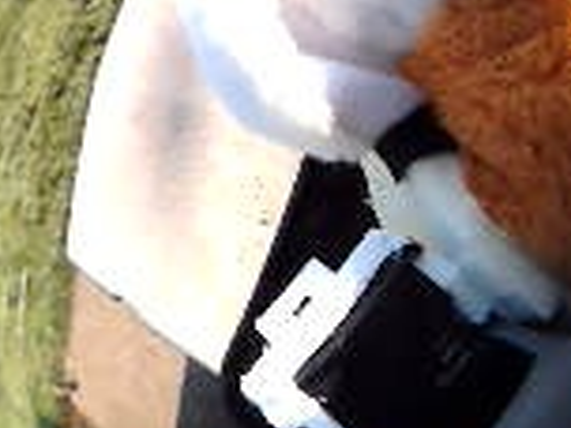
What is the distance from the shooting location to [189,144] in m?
0.285

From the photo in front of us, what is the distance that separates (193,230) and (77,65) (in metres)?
1.234

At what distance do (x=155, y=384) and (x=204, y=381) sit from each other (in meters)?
0.281

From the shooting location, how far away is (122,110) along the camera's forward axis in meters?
0.303

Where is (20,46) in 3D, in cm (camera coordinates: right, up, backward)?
(-156.8, 106.5, -107.2)

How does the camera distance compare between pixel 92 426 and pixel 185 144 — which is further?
pixel 92 426

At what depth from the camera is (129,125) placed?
30.2 cm

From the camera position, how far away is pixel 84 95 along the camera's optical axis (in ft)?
3.080

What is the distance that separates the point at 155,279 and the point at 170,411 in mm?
1122

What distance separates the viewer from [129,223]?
321 mm

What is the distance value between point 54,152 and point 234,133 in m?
1.290

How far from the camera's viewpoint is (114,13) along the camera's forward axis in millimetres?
852

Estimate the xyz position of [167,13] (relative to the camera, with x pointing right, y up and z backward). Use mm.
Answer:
(-128, 244, -273)

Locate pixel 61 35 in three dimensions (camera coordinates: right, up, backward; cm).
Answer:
(-104.5, 90.2, -95.0)

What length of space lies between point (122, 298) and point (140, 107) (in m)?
0.263

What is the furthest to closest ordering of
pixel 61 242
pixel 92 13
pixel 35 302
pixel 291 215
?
pixel 35 302 → pixel 61 242 → pixel 92 13 → pixel 291 215

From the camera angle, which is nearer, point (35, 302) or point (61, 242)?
point (61, 242)

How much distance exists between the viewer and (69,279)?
1.120 meters

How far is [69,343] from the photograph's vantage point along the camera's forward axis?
120.4cm

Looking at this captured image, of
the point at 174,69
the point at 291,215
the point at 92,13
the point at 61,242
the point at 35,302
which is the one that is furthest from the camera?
the point at 35,302

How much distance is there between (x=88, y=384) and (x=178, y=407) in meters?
0.671

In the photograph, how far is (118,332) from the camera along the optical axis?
1067mm
